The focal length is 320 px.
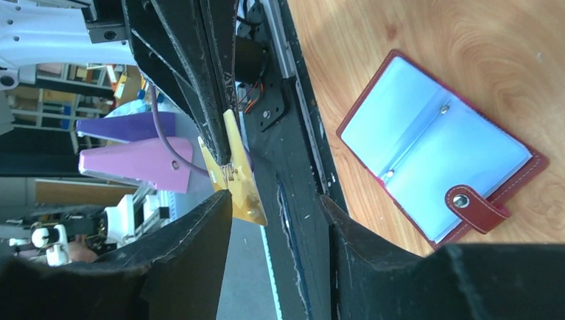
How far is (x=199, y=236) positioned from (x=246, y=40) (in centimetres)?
39.4

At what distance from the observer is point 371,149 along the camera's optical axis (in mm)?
305

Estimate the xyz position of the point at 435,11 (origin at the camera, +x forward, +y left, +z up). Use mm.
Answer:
(268, -131, 127)

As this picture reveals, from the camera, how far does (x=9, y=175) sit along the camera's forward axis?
11.440 ft

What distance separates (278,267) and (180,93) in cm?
31.0

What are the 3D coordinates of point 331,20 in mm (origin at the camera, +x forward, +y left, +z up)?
(366, -57, 162)

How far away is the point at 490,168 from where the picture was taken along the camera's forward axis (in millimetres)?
222

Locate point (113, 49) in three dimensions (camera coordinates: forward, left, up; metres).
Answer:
(0.378, 0.202, 0.132)

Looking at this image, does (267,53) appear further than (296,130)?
Yes

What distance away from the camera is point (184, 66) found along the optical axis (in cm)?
14.0

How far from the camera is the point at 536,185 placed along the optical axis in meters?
0.207

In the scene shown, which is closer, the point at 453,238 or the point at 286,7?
the point at 453,238

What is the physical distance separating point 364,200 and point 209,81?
0.741ft

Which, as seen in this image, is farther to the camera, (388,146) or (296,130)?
(296,130)

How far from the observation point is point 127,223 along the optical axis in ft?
3.208

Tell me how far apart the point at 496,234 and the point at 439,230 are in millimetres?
38

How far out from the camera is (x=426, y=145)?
10.30 inches

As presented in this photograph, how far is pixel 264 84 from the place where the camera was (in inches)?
17.97

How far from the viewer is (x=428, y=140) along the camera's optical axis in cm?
26.0

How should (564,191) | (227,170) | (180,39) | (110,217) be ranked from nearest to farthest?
(180,39) < (227,170) < (564,191) < (110,217)

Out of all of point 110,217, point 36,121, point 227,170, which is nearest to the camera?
point 227,170

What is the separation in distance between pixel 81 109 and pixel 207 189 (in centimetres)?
451.5

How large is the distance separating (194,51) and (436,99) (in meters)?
0.205
